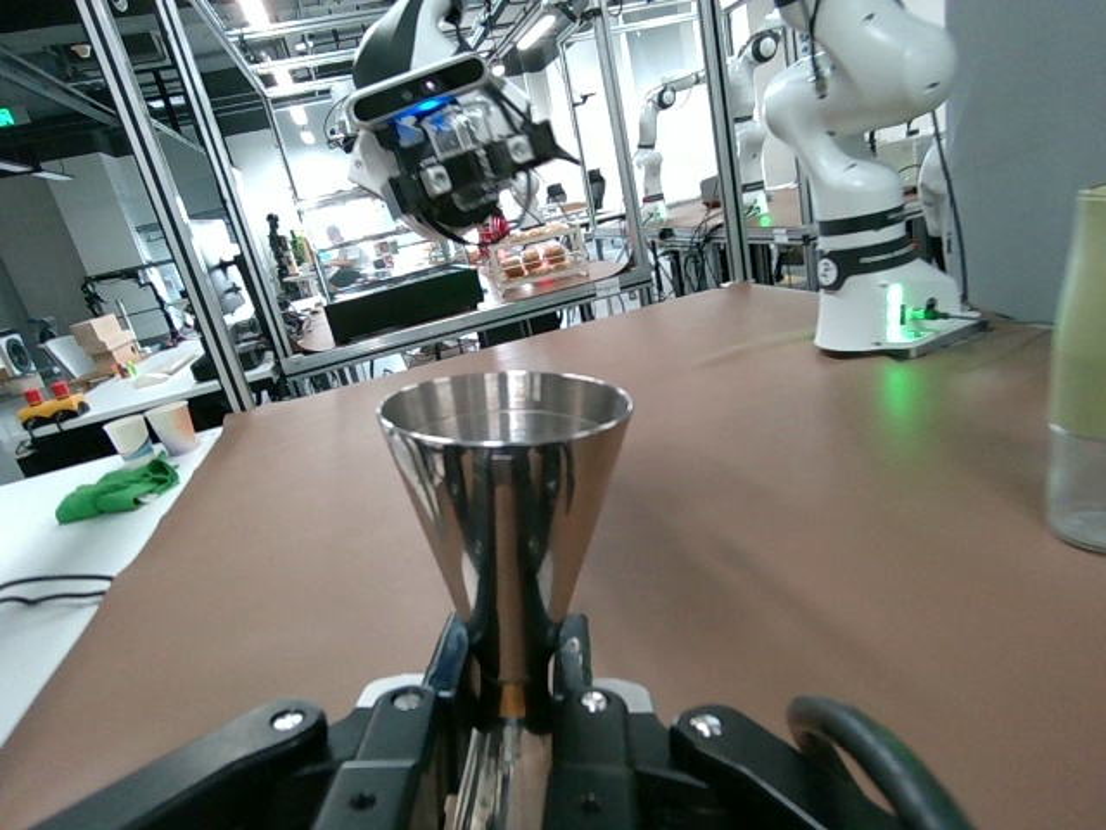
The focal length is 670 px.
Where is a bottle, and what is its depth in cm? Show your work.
Position in the image: (1077, 407)
Endpoints: (1076, 213), (1076, 545)
Size in pixels = 545 - 213 = 332 px
Actual size ≈ 22.2 cm
Depth = focal length * actual size / size in pixels = 670 * 22.2 / 332 = 44.8 cm
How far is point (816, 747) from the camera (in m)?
0.112
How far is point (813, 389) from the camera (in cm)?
84.9
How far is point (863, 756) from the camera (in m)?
0.096
